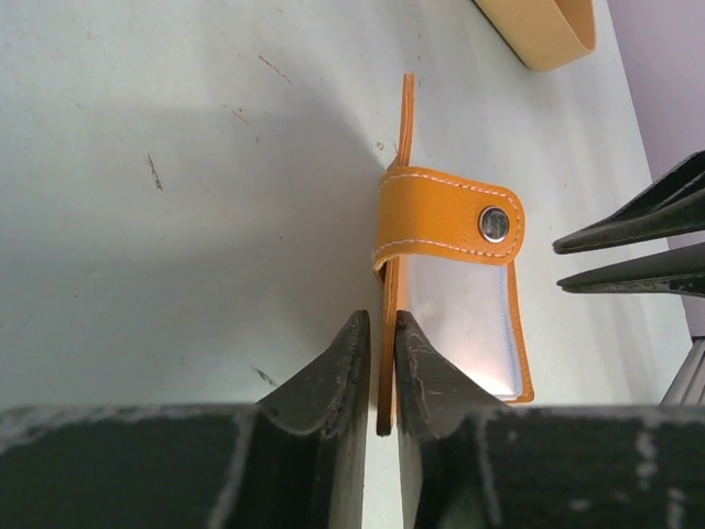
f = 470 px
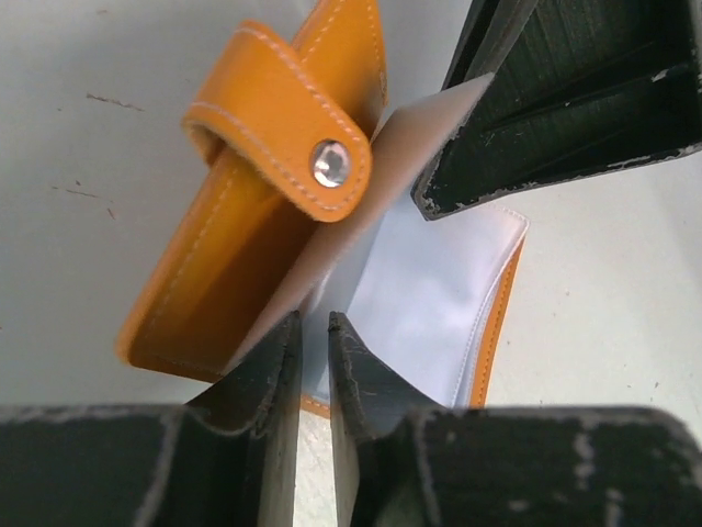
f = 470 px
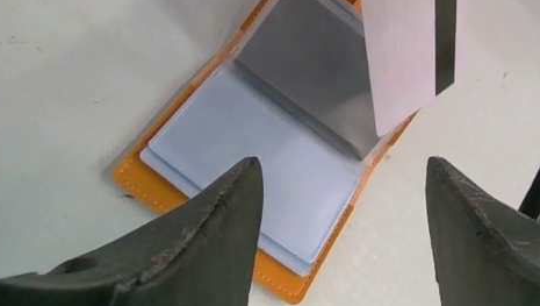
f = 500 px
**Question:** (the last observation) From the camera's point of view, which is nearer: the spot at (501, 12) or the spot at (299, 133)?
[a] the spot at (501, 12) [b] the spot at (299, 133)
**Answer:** b

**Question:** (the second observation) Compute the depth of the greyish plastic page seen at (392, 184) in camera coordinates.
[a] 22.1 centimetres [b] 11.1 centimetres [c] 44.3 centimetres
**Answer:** b

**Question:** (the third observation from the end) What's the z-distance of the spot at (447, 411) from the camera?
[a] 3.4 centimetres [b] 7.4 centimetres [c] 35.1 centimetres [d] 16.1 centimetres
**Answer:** b

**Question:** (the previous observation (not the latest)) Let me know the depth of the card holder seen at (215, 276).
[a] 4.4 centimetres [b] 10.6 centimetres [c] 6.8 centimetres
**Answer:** b

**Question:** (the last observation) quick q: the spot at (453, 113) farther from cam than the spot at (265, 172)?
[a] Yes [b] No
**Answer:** a

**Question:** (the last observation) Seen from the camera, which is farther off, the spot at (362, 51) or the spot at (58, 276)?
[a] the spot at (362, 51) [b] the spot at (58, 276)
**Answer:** a

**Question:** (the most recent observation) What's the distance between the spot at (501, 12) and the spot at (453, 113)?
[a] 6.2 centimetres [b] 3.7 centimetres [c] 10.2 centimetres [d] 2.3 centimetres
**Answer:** c

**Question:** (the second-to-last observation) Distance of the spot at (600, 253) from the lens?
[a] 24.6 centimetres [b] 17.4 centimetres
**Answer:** a

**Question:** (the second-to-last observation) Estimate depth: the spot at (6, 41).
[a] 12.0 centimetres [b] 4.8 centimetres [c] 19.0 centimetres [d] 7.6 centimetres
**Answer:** a

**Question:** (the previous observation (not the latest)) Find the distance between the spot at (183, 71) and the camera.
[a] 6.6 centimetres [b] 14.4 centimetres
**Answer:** b

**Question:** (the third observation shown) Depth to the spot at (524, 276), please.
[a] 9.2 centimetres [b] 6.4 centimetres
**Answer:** b

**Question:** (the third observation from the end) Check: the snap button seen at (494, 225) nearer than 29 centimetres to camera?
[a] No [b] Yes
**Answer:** b

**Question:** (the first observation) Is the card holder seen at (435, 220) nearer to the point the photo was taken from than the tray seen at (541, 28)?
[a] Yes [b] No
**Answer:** a

